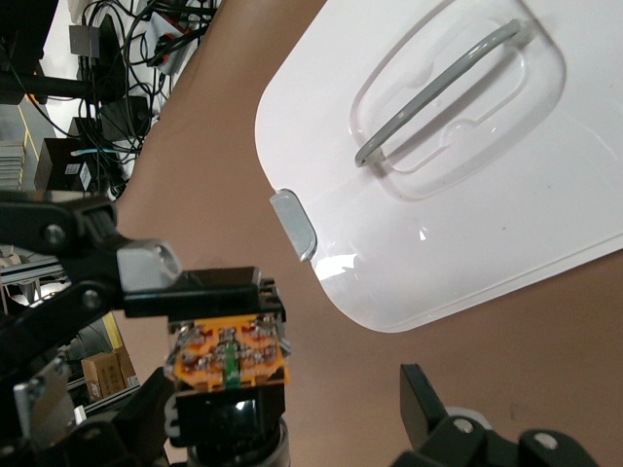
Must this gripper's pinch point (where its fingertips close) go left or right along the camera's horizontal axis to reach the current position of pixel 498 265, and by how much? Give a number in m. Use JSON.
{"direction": "right", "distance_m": 0.124}

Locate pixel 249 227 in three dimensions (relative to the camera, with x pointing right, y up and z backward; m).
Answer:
(-0.106, 0.013, -0.626)

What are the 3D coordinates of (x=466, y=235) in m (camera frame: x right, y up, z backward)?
(0.098, -0.001, -0.240)

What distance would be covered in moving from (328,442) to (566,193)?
1.744ft

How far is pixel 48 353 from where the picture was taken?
0.153 m

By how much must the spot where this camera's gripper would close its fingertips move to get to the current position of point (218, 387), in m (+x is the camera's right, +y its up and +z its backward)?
(-0.023, 0.005, 0.030)

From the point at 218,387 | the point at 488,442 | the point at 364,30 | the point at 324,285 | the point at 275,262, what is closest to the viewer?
the point at 488,442

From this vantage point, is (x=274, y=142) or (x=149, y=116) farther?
(x=149, y=116)

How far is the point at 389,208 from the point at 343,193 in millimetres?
43

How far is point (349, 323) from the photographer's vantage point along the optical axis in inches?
20.18

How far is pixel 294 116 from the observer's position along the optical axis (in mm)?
317

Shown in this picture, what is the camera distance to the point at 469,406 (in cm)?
41.6

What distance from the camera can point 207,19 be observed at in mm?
620

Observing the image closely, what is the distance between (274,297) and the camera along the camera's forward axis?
0.514 ft

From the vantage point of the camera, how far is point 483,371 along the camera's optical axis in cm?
39.8

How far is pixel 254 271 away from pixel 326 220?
166 millimetres

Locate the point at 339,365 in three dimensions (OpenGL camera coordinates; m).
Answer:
(0.037, -0.188, -0.541)

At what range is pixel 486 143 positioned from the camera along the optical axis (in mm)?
223

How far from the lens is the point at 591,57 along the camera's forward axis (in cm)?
18.2

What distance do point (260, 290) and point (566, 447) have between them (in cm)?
10.8

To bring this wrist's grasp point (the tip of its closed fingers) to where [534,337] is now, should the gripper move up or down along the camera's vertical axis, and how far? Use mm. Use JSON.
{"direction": "down", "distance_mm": 38}

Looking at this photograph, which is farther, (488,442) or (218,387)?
(218,387)

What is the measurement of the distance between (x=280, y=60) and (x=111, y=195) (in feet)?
2.391

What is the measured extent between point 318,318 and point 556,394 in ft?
0.980

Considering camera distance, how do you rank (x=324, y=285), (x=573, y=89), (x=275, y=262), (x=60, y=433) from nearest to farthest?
(x=60, y=433) < (x=573, y=89) < (x=324, y=285) < (x=275, y=262)

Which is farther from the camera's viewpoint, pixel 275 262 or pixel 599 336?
pixel 275 262

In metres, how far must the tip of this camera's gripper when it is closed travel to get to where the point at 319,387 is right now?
0.449
